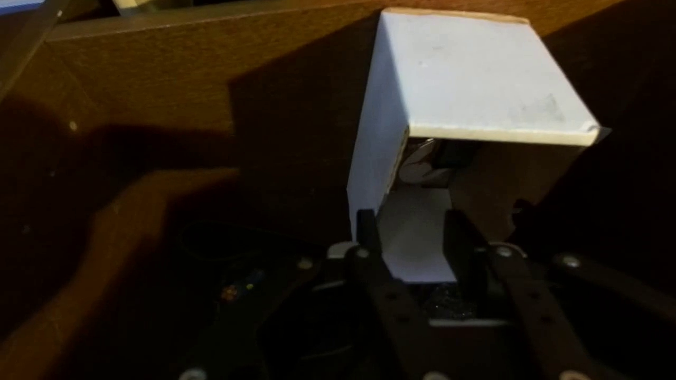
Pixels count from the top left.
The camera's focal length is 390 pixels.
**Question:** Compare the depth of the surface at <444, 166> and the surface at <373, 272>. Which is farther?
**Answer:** The surface at <444, 166>

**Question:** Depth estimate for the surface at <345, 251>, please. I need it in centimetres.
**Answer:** 13.1 cm

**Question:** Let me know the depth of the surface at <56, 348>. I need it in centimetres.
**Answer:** 18.8 cm

